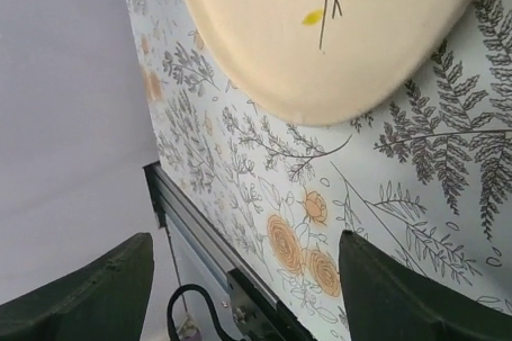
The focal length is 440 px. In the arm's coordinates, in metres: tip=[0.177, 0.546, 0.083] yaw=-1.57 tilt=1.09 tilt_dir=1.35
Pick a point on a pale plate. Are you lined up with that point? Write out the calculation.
Pale plate: pixel (319, 8)
Spot straight below the gripper: (388, 189)
Offset right in the image ~ -0.048 m
Offset up in the image ~ 0.056 m
Image right, in the arm's axes = (cos(yaw), sin(yaw)) = (cos(-1.57), sin(-1.57)) = (0.001, -1.000)
Image up, in the arm's axes = (-sin(yaw), cos(yaw)) = (1.000, 0.001)
Move = offset right * image right + offset up * image up = -0.048 * (0.001, -1.000) + 0.056 * (1.000, 0.001) = (0.056, 0.048) m
New position = tip + move = (0.177, 0.546) + (0.056, 0.048) = (0.233, 0.594) m
Length of the move = sqrt(0.056**2 + 0.048**2) = 0.074 m
Lined up (within 0.02 m)? 0.074 >= 0.02, so no
